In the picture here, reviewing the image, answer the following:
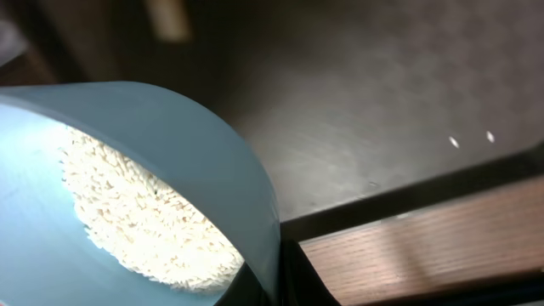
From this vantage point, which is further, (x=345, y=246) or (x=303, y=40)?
(x=345, y=246)

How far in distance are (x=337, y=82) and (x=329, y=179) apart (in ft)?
0.220

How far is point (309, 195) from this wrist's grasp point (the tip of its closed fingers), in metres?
0.109

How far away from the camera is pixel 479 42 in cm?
15.0

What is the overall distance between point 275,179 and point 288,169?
0.041 feet

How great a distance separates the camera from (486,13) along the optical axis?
0.144 metres

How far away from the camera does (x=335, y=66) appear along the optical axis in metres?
0.163

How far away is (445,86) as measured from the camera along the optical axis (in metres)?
0.161

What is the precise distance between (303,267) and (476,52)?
6.24 inches

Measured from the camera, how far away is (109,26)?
0.167m

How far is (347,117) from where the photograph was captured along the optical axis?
17.5 cm

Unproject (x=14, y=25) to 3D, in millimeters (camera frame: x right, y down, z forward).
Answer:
(-162, -80, 171)

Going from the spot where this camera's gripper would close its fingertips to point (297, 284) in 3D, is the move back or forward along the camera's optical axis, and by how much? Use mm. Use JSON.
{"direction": "back", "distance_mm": 33}

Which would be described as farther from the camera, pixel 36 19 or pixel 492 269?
pixel 492 269

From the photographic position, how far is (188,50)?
0.551 ft

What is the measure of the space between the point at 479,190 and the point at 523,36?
3.54 inches

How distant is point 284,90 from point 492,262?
8.22 inches

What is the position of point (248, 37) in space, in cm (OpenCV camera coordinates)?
(-1.5, -6.8, 16.1)

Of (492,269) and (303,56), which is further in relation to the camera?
(492,269)

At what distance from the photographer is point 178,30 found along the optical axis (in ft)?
0.537

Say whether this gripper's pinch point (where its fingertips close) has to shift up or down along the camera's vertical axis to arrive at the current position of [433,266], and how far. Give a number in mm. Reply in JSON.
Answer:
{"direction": "down", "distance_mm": 57}

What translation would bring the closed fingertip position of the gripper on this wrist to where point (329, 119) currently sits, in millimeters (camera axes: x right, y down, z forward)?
(36, -56, 82)

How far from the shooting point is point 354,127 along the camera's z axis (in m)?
0.177

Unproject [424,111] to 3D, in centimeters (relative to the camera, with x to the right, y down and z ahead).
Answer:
(9.2, -2.6, 16.8)

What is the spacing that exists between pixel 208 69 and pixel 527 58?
7.15 inches
